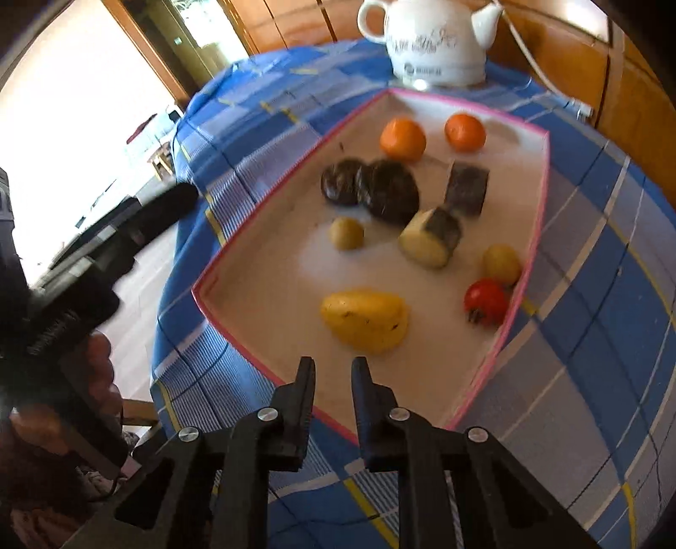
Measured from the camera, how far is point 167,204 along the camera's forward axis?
9.1cm

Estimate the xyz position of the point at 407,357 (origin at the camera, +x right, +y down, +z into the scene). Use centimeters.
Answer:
(4.3, 3.6, 14.4)

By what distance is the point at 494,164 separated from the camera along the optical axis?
17.8 cm

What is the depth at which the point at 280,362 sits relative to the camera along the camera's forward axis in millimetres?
163

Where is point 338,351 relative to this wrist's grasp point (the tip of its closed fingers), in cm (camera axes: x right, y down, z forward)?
(0.2, -0.2, 2.8)

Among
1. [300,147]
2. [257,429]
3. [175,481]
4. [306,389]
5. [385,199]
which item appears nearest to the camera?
[175,481]

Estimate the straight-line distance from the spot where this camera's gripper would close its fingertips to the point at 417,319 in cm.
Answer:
5.8

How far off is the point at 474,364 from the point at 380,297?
68mm

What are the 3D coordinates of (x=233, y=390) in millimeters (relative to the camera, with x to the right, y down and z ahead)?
(-83, 80, 197)

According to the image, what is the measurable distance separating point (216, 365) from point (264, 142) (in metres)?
0.28

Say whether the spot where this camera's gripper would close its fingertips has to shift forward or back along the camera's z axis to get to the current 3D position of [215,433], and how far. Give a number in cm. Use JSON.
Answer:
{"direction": "back", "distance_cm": 5.9}

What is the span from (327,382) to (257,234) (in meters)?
0.13

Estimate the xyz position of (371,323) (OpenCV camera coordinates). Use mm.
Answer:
(19, 14, 129)

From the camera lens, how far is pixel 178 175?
38.9cm

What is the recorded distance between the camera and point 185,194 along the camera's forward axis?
0.10 metres

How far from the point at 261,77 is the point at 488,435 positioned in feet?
2.69

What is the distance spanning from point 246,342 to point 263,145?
261 millimetres

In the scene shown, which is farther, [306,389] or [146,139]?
[146,139]

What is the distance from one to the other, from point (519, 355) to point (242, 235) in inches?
8.36

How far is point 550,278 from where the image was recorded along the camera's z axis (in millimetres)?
136

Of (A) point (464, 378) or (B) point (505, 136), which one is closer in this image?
(A) point (464, 378)

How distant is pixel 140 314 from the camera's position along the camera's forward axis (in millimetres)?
1019

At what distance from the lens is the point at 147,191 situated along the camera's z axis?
65.79 inches

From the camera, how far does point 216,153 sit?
283mm

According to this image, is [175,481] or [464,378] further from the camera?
[464,378]

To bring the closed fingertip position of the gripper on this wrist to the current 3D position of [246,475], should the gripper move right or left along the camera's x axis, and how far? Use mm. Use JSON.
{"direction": "left", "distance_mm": 23}

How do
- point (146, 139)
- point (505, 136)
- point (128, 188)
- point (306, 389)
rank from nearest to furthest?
point (306, 389) < point (505, 136) < point (146, 139) < point (128, 188)
